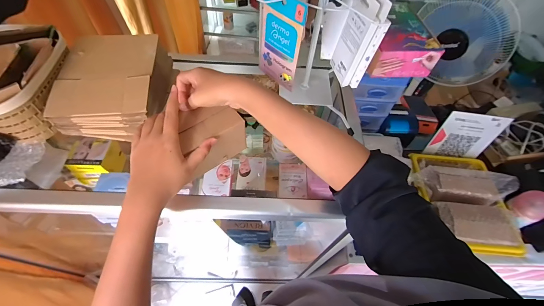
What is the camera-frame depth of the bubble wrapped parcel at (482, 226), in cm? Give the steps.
Edges: (432, 203), (522, 243)
Actual size across the line of sight: about 22.0 cm
Size in pixels = sqrt((522 - 432)^2 + (243 - 203)^2) = 98 px
Focal length: about 250 px
Depth = focal length * actual size / size in pixels = 250 * 22.0 / 98 = 56.1 cm
